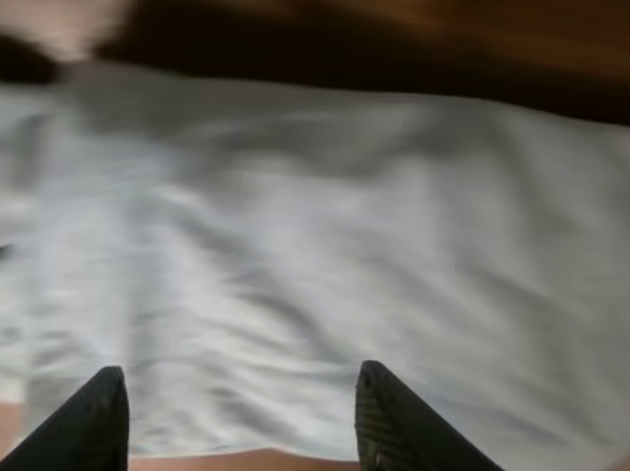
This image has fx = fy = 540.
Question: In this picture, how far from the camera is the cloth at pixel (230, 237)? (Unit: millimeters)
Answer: about 136 millimeters

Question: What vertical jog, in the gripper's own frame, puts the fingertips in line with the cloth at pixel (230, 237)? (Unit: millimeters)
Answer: up: 9 millimeters

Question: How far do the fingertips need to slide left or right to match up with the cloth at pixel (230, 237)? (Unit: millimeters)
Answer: left: 2 millimeters

